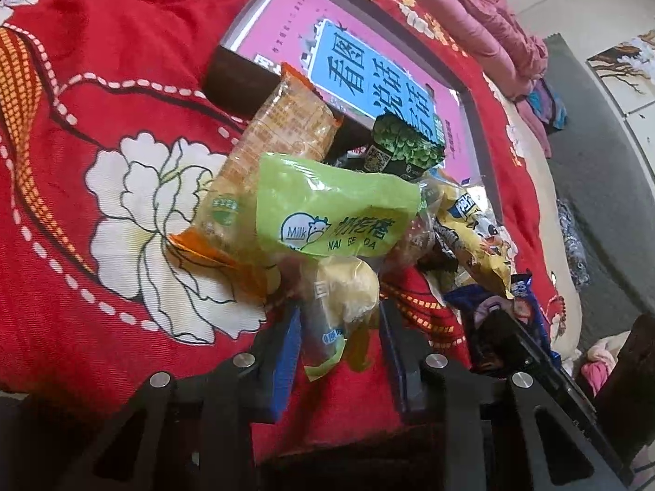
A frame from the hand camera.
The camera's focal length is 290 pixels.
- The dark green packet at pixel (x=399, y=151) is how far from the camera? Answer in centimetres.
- 14.7 centimetres
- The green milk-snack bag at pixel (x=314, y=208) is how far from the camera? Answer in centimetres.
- 9.6 centimetres
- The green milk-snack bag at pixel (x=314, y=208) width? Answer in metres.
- 0.032 metres
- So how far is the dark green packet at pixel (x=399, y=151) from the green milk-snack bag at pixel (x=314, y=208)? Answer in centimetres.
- 7.3 centimetres
